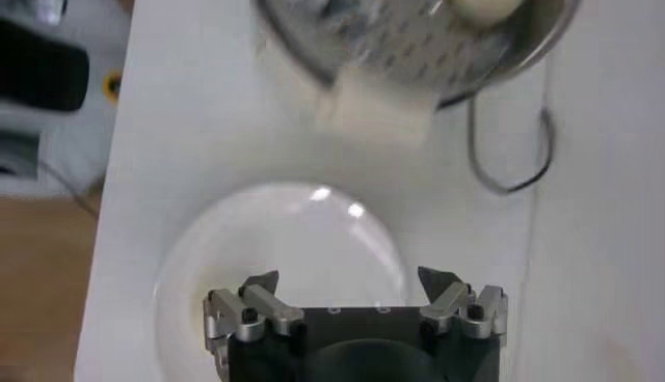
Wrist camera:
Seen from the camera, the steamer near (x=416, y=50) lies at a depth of 32.8 centimeters.
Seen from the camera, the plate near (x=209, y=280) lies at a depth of 41.5 centimeters.
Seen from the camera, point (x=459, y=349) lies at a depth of 14.1 centimeters.
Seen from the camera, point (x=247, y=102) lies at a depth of 43.7 centimeters.
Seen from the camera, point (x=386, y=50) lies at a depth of 32.2 centimeters.
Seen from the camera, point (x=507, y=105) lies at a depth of 52.3 centimeters.
